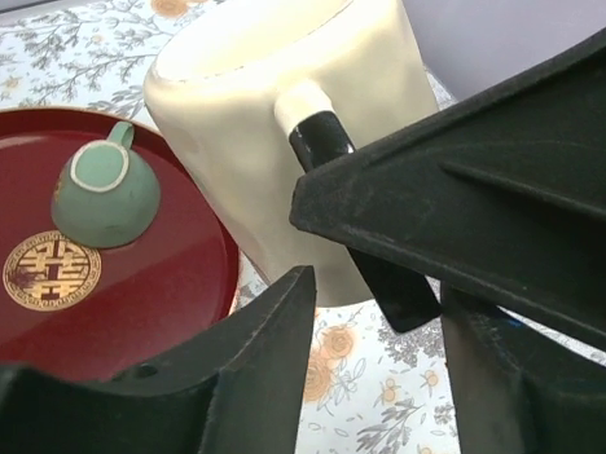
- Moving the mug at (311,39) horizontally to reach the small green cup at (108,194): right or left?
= left
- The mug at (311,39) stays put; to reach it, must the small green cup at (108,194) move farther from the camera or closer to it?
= closer
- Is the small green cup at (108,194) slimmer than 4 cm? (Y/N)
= N
